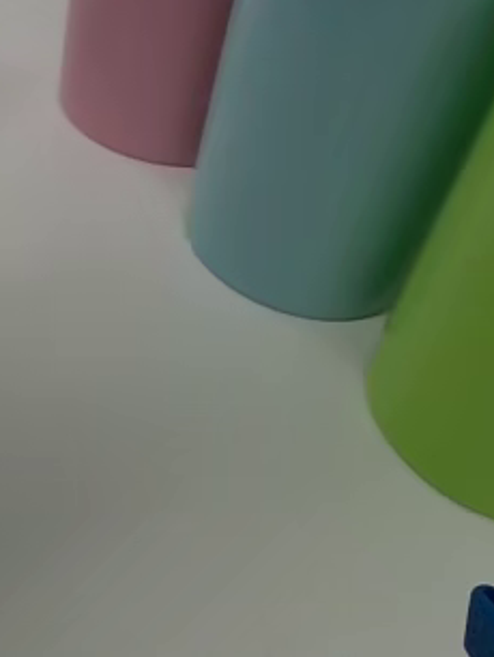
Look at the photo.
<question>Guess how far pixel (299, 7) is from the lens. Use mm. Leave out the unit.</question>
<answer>396</answer>
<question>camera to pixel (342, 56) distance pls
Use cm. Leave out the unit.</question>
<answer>39.8</answer>
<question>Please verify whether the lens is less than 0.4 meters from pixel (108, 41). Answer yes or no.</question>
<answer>no</answer>
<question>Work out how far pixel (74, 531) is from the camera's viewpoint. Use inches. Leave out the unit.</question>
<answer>13.8</answer>
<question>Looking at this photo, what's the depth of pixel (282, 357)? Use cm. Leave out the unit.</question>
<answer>46.7</answer>
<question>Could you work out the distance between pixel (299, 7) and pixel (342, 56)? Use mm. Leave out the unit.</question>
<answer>30</answer>
